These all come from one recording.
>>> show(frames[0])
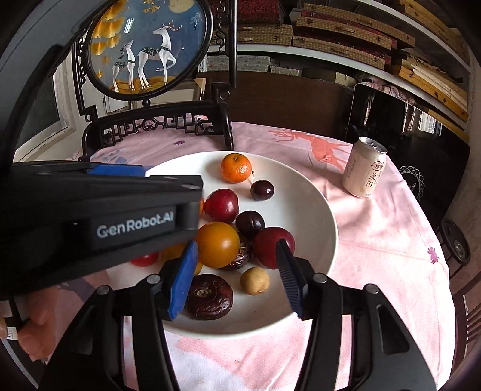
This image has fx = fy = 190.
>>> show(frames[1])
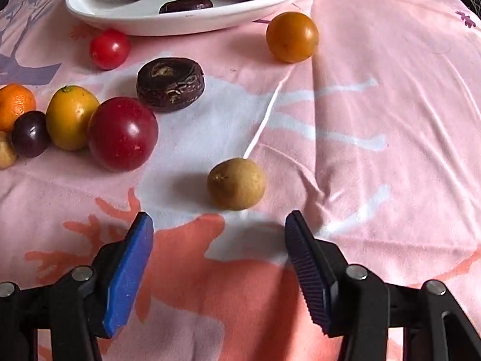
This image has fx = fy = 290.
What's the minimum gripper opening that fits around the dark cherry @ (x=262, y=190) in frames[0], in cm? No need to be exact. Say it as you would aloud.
three centimetres
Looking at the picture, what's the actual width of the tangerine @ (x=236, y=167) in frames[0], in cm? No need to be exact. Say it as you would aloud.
four centimetres
